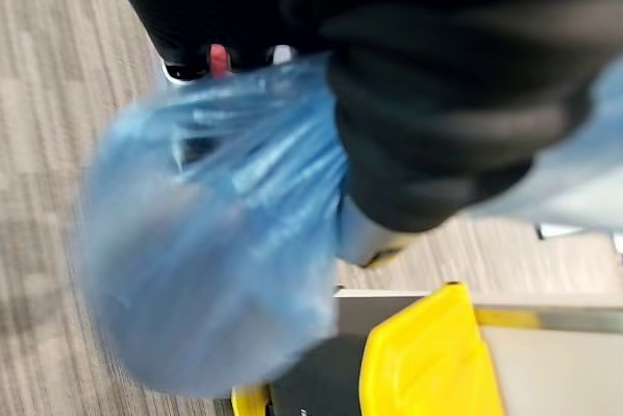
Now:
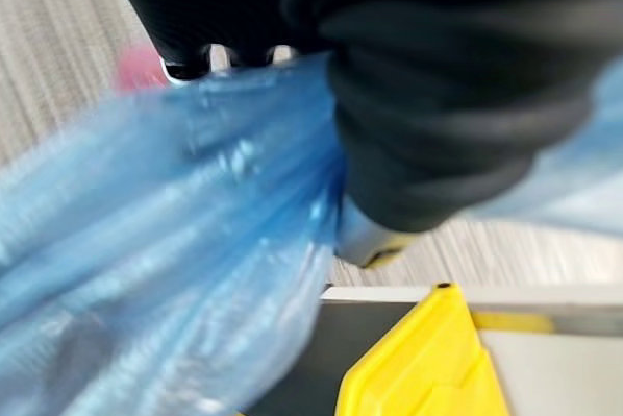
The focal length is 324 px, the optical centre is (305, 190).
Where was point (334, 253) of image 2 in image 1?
on the gripper
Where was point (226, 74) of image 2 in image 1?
on the gripper
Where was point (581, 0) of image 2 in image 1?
on the gripper
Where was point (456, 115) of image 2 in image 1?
on the gripper
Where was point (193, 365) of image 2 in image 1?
hidden
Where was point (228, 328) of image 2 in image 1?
hidden
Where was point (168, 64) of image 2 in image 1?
on the gripper
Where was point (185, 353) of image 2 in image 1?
hidden
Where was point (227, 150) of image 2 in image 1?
hidden
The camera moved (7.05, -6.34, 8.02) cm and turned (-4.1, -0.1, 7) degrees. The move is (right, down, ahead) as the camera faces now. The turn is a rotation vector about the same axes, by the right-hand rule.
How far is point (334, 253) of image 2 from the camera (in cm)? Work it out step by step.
In image 1: it moves with the camera, so can't triangulate
Depth by eye: about 11.1 cm
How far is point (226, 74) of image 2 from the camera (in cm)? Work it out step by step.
In image 1: it moves with the camera, so can't triangulate
Depth by eye: about 10.8 cm
